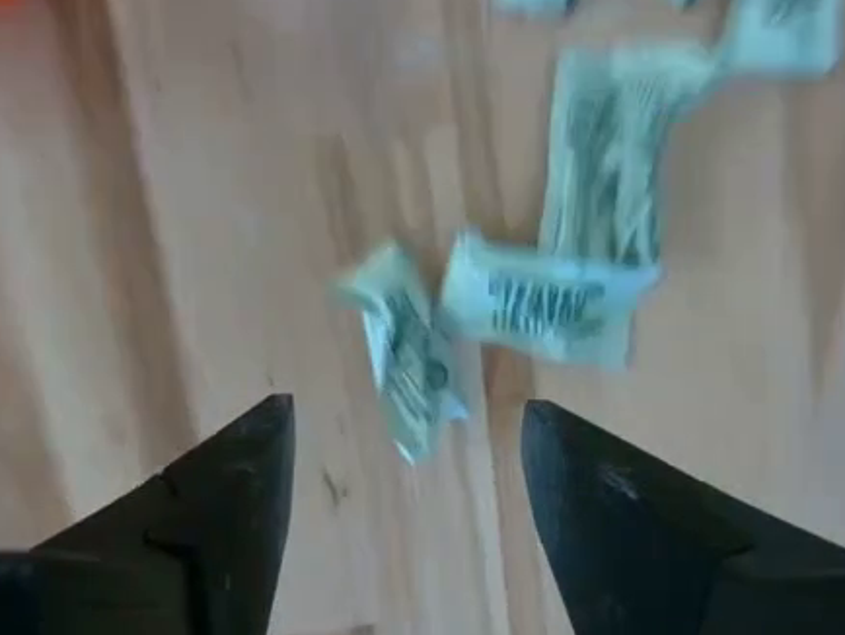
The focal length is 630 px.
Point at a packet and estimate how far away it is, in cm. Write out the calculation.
Position in the image: (405, 336)
Edge pixels: (373, 253), (438, 433)
Span in pixels = sqrt((438 - 373)**2 + (433 - 253)**2) = 191 px
Actual span ~ 5.7 cm
Distance from the camera = focal length * actual span / span in pixels = 630 * 5.7 / 191 = 18.8 cm
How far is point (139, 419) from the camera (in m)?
0.19
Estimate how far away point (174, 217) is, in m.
0.18
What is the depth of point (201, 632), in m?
0.07
